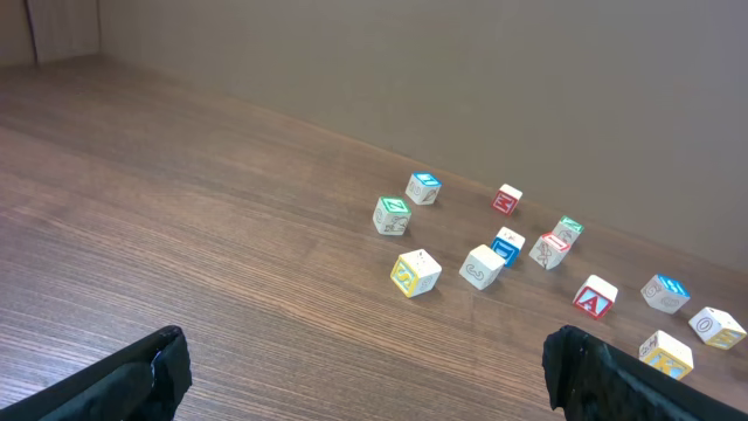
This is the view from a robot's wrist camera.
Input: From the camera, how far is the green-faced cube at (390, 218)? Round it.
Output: 40 cm or so.
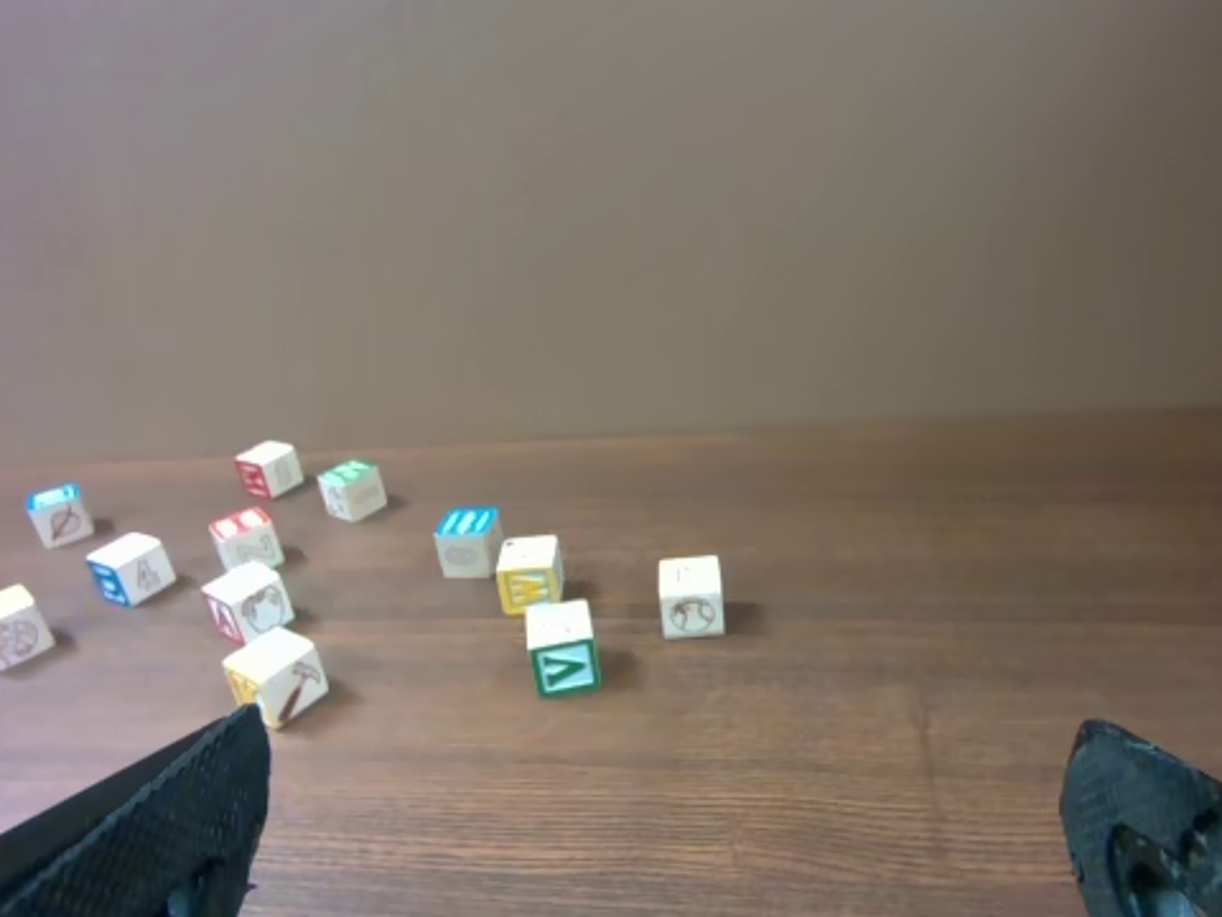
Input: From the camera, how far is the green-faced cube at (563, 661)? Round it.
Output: 37 cm or so.
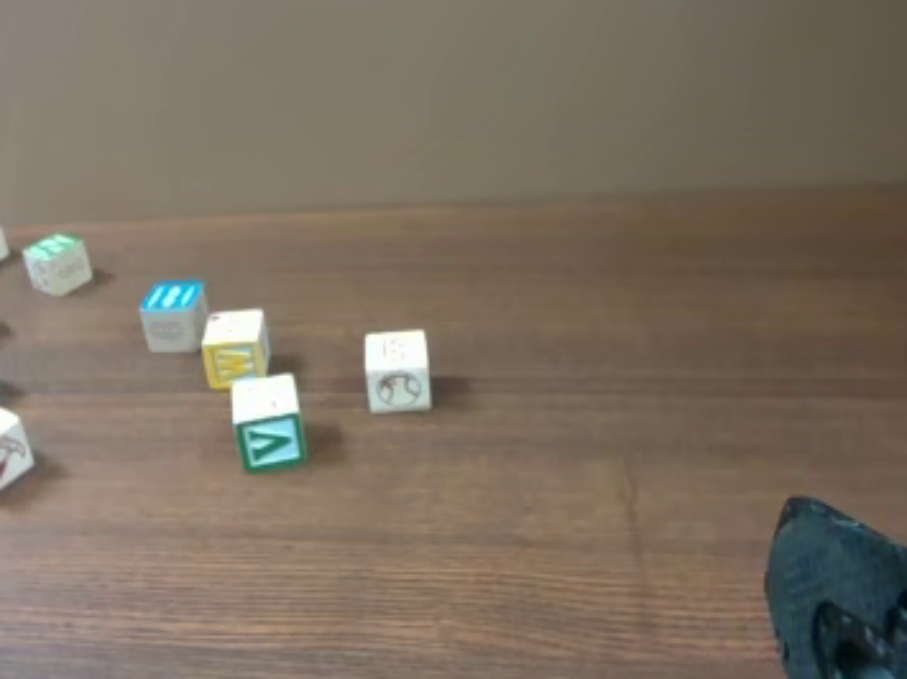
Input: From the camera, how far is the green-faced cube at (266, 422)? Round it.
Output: 37 cm or so.
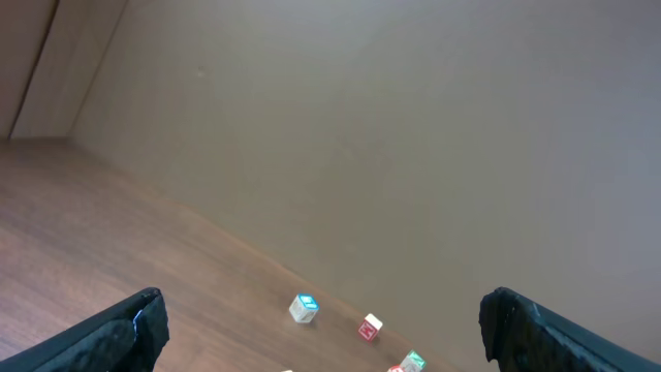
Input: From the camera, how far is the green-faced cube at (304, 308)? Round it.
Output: 52 cm or so.
